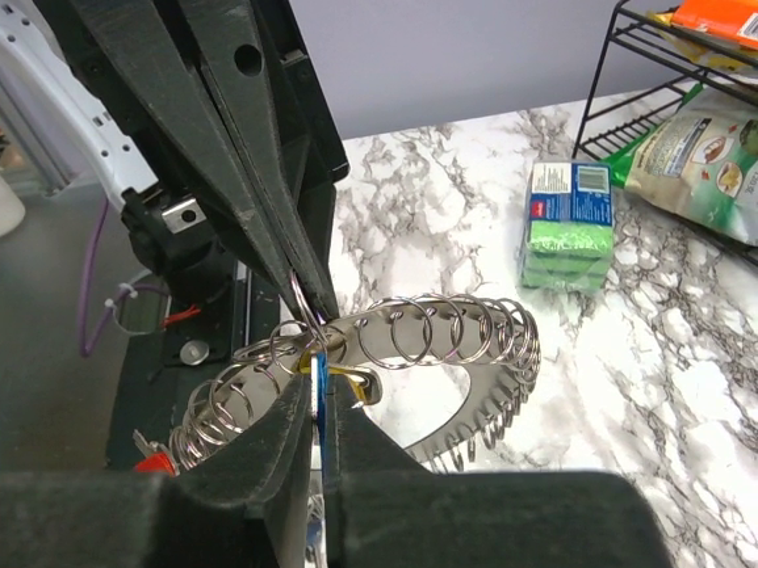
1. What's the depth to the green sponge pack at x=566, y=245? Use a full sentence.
From where the picture was taken, the green sponge pack at x=566, y=245 is about 461 mm away.
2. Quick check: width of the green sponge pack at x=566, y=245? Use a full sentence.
The true width of the green sponge pack at x=566, y=245 is 75 mm.
